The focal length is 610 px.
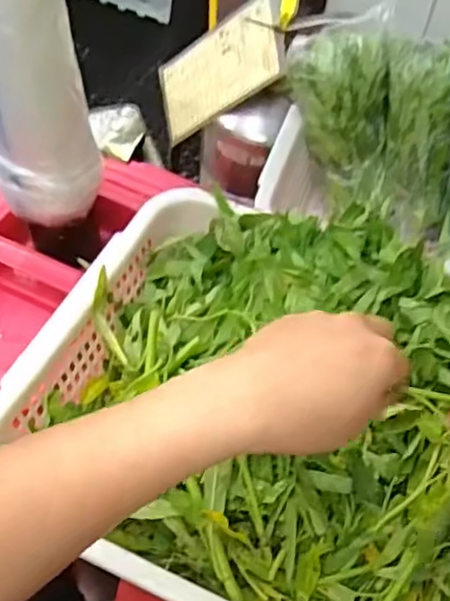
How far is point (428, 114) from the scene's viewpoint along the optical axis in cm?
64.9

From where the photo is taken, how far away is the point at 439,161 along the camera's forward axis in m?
0.669

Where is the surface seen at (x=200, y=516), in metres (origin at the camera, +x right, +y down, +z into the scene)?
(-0.017, 0.149, 0.405)

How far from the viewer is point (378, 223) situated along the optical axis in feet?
1.725

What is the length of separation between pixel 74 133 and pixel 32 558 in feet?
1.337

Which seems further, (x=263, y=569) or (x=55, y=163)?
(x=55, y=163)

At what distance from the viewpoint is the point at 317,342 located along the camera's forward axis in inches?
11.45

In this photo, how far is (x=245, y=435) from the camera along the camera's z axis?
0.265 meters

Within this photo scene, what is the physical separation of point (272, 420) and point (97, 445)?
7.8cm

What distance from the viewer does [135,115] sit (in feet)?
3.935

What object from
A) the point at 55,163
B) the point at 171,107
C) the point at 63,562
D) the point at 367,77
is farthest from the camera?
the point at 171,107

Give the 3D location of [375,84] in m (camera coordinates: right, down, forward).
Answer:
(0.152, -0.208, 0.671)

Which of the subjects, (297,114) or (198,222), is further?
(297,114)

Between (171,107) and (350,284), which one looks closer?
(350,284)

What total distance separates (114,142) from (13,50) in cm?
67.1

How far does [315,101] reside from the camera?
67.5cm

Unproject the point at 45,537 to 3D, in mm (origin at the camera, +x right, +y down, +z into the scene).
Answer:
(-75, 98, 241)

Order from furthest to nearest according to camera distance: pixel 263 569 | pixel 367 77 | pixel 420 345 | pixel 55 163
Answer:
1. pixel 367 77
2. pixel 55 163
3. pixel 420 345
4. pixel 263 569

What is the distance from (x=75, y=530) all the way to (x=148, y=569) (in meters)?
0.149

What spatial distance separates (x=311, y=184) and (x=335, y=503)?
1.387 ft

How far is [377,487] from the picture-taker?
0.443m

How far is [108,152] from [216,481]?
84.5cm

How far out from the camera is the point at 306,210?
759 millimetres
